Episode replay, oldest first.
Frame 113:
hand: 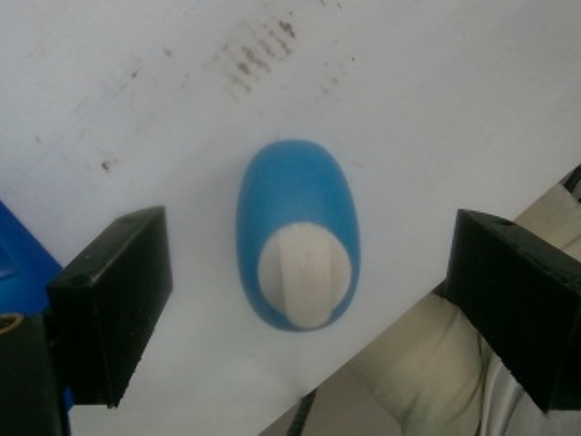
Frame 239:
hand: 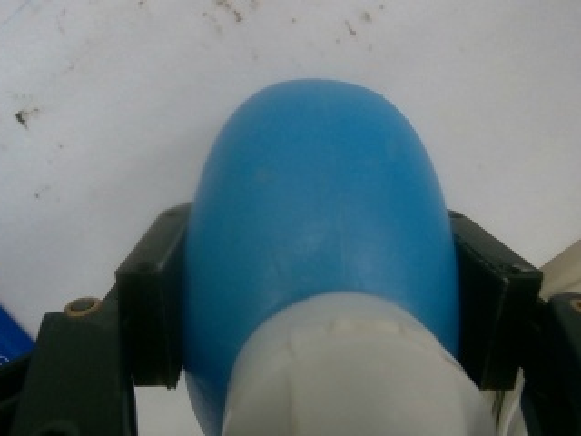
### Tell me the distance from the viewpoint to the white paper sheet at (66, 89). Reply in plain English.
The z-distance from the camera to the white paper sheet at (66, 89) is 20.6 centimetres.

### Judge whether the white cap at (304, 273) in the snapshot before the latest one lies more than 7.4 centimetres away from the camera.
Yep

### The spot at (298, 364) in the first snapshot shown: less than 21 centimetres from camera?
Nope

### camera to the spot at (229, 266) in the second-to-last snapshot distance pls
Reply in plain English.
The spot at (229, 266) in the second-to-last snapshot sits 32.4 centimetres from the camera.

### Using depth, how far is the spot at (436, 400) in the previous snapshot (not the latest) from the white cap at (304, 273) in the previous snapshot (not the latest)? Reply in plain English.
The vector from the spot at (436, 400) in the previous snapshot (not the latest) to the white cap at (304, 273) in the previous snapshot (not the latest) has a length of 39.4 centimetres.

